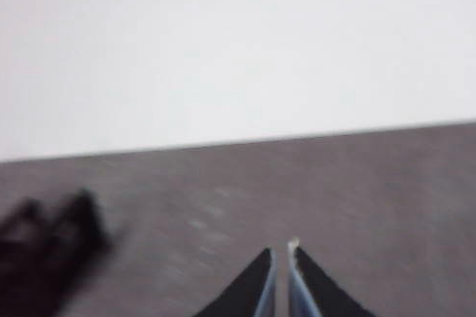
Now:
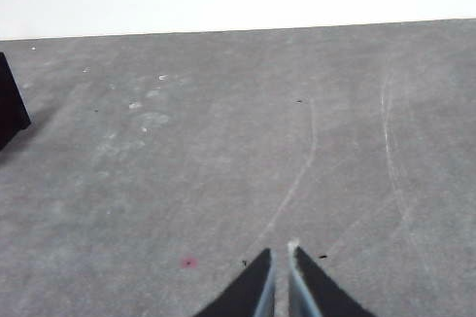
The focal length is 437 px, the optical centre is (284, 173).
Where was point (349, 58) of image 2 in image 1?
[393, 167]
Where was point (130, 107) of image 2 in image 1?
[193, 226]
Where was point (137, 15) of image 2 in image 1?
[201, 130]
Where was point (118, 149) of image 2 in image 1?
[182, 271]
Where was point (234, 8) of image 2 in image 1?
[286, 120]
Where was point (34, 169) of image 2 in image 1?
[111, 294]
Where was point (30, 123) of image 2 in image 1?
[109, 243]
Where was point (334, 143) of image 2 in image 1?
[379, 265]
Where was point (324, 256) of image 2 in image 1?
out of view
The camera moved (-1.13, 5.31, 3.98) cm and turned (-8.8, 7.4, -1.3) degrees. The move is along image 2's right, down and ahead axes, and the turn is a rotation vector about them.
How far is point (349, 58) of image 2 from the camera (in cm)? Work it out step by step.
Match in image 1: (393, 167)
Lens distortion: small
Without the rotation = (393, 167) rotated by (8.8, -7.4, 1.3) degrees = (336, 102)
Shift in y = 102 - 58 = 44 px
Pixels from centre = 102 - 173 = -71 px
Depth = (focal length · move down - pixels from centre · move ahead) / shift = (437 · 5.31 - (-71) · 3.98) / 44 = (2320.47 - (-282.58)) / 44 = 2603.05 / 44 = 59.2 cm
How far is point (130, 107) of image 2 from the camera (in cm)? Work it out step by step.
Match in image 1: (193, 226)
Lens distortion: small
Without the rotation = (193, 226) rotated by (8.8, -7.4, 1.3) degrees = (132, 156)
Shift in y = 156 - 107 = 49 px
Pixels from centre = 156 - 173 = -17 px
Depth = (focal length · move down - pixels from centre · move ahead) / shift = (437 · 5.31 - (-17) · 3.98) / 49 = (2320.47 - (-67.66)) / 49 = 2388.13 / 49 = 48.7 cm
